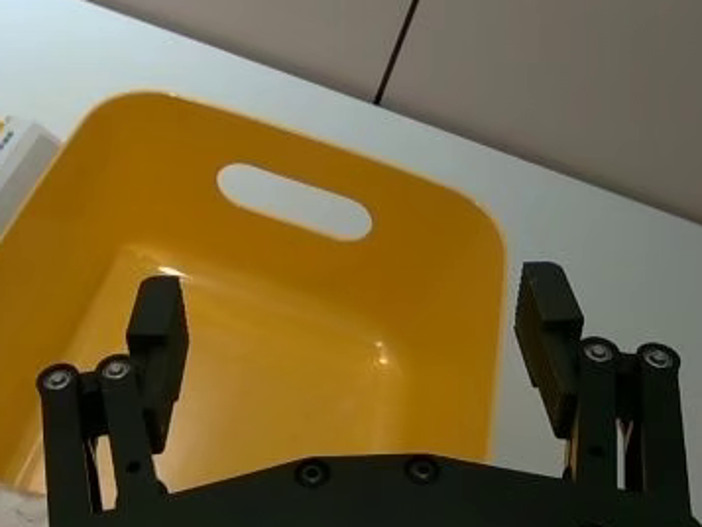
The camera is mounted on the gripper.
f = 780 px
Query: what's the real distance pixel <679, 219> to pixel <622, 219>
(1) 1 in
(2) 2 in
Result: 2
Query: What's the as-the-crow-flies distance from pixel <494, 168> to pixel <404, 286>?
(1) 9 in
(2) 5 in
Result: 1
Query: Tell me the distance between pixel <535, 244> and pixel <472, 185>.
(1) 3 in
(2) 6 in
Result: 1
